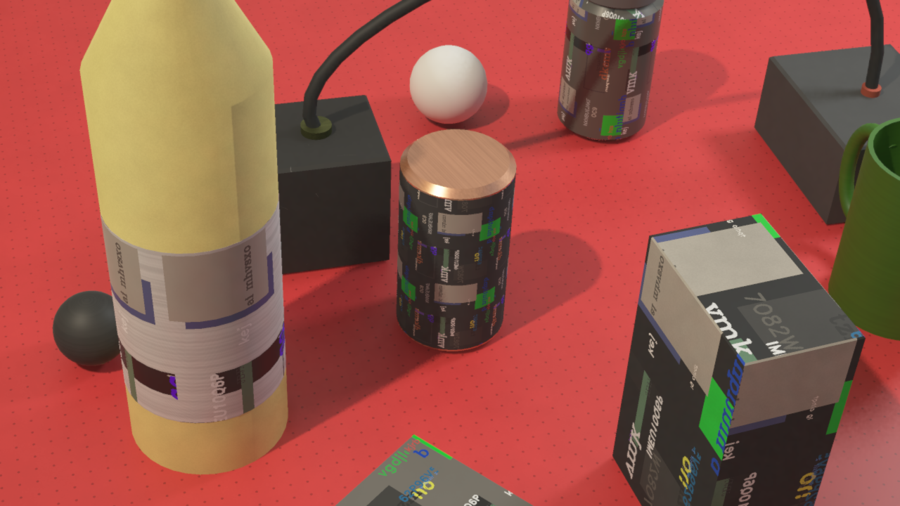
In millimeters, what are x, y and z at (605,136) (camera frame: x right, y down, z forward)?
(113, -84, 1021)

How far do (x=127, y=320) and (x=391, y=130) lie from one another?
36.2 centimetres

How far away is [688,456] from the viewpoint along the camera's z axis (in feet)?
2.27

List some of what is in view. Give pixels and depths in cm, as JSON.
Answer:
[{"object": "ball", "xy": [87, 328], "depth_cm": 80.0}, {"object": "can", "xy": [453, 238], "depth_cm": 79.1}]

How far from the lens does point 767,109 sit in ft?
3.36

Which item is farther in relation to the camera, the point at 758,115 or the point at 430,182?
the point at 758,115

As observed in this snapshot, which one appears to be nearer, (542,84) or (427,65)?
(427,65)

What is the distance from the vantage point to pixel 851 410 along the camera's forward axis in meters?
0.83

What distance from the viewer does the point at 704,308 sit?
0.65 m

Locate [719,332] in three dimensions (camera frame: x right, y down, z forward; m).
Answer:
(0.122, 0.036, 0.637)

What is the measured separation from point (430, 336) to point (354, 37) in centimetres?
18.6

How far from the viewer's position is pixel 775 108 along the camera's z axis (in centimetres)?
101.3

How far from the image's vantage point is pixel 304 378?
0.83 metres

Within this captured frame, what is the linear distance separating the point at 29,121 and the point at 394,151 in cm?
26.6

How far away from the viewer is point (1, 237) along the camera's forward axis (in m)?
0.92

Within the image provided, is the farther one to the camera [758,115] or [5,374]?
[758,115]

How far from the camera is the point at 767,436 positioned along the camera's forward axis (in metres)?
0.66

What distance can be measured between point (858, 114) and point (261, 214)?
0.46m
